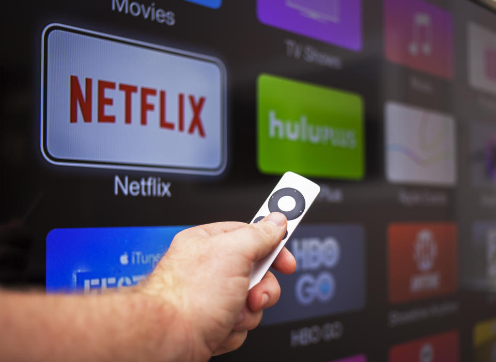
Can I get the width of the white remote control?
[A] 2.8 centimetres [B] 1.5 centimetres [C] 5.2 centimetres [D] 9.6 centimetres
A
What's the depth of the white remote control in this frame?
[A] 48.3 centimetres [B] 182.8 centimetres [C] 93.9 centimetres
A
